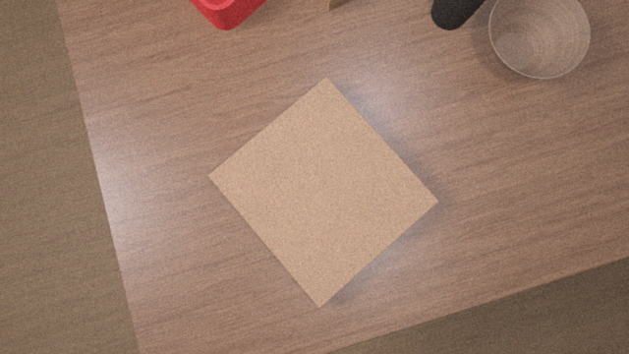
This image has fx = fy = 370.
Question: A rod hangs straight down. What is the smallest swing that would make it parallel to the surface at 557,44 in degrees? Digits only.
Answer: 30

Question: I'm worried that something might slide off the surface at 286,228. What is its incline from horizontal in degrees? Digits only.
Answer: 0

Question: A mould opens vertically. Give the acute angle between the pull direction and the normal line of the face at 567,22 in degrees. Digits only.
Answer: 61

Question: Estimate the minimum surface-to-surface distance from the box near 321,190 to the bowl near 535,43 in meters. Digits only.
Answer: 0.202

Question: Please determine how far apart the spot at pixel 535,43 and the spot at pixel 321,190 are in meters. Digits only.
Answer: 0.431

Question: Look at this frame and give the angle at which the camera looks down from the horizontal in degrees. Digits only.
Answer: 83

